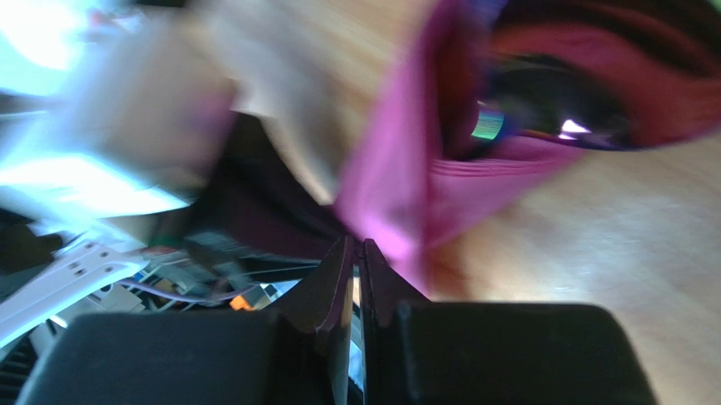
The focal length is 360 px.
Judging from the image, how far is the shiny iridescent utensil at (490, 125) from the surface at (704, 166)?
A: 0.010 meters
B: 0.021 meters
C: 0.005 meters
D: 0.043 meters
D: 0.043 meters
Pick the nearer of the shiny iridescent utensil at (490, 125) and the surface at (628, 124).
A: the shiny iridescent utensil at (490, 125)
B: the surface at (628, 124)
B: the surface at (628, 124)
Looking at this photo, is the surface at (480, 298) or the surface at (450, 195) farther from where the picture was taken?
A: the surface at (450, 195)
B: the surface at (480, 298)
B: the surface at (480, 298)
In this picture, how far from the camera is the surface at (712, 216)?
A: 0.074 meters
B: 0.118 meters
A: 0.074 meters
